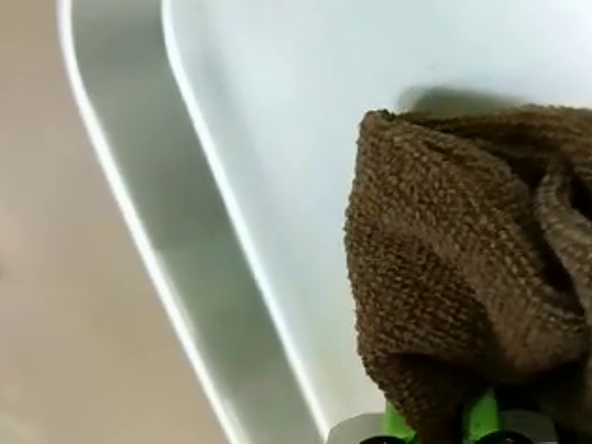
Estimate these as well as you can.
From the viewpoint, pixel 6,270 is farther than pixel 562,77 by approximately 28.1 cm.
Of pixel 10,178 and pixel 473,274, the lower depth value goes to pixel 473,274.
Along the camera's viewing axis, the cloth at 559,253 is 10.4 cm out.
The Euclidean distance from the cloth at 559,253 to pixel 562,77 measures 3.3 cm.
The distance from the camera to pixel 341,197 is 16.6 cm.
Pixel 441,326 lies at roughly 11.5 cm from the camera.
